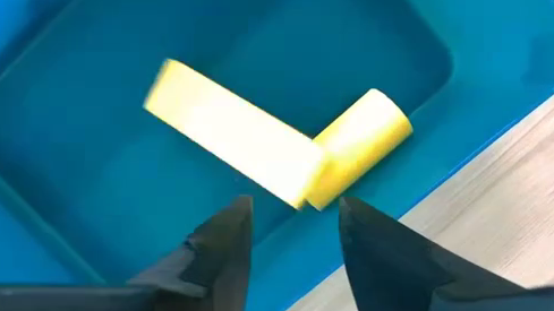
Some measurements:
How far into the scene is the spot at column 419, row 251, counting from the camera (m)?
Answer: 0.07 m
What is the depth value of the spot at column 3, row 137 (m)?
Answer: 0.20 m
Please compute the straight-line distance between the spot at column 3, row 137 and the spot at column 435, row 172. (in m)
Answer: 0.23 m
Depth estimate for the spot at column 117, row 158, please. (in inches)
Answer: 8 in
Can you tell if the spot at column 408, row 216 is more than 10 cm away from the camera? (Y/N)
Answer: Y
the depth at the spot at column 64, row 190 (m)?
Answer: 0.21 m
